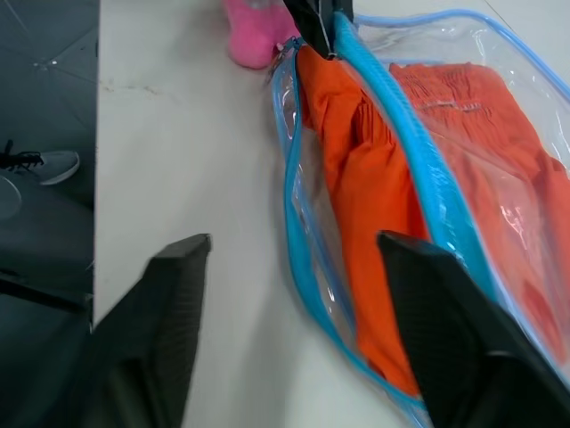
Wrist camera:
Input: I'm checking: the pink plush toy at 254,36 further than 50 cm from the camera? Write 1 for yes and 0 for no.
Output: 0
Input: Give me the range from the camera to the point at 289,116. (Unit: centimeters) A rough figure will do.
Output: around 23 cm
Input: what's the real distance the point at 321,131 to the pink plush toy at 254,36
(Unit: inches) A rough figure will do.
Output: around 4 in
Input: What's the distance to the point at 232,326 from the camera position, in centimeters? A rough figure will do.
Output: around 16 cm
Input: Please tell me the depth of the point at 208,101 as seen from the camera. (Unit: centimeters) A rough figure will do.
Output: around 24 cm
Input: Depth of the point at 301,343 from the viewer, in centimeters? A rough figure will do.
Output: around 16 cm
